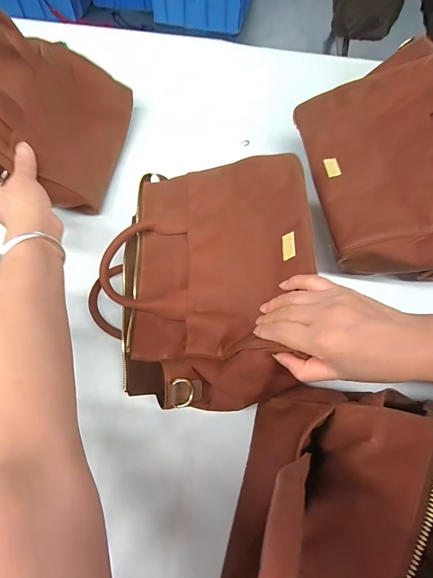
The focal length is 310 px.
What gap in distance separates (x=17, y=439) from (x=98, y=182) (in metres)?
0.361

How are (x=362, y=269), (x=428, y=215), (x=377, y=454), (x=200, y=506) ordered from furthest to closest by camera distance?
(x=362, y=269), (x=428, y=215), (x=200, y=506), (x=377, y=454)

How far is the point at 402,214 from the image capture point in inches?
13.73

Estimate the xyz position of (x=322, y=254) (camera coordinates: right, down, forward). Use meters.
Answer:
(0.148, -0.048, 0.436)

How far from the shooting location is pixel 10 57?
0.428 metres

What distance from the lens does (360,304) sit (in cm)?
25.4

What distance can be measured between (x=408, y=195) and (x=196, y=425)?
34.6 cm

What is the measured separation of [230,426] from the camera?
1.101ft

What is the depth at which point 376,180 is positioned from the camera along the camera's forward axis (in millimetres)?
371

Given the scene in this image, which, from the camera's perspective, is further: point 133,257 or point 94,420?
point 133,257

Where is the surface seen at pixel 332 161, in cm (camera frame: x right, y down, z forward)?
(14.3, -15.8, 38.9)

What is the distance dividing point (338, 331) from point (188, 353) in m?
0.162

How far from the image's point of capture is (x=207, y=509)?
0.997ft

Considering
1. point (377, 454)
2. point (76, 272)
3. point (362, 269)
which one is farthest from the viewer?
point (76, 272)

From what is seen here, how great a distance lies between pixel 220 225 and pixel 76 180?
8.12 inches

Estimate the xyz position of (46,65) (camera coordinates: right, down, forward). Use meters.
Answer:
(-0.233, -0.305, 0.430)

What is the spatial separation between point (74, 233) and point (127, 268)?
0.368 feet

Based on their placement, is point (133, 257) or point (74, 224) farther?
point (74, 224)

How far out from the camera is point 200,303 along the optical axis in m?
0.352

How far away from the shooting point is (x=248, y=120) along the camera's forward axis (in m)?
0.592

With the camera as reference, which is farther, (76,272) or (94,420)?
(76,272)

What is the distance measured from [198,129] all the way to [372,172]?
0.331m

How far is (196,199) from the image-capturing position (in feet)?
1.234
